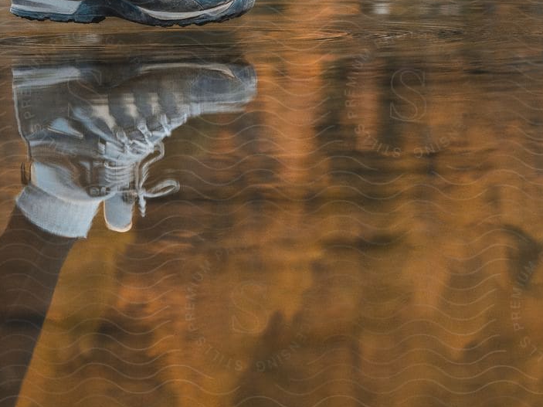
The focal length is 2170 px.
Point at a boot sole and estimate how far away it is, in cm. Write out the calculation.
Position in the image: (125, 11)
Edges: (11, 8), (250, 8)
Apparent size = 250 − 11 = 239 px
Physical size ≈ 28.0 cm
Distance from the camera = focal length × physical size / apparent size = 2170 × 28.0 / 239 = 254.2 cm
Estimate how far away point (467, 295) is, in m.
1.626
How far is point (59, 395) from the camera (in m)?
1.511
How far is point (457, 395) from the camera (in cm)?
150.7
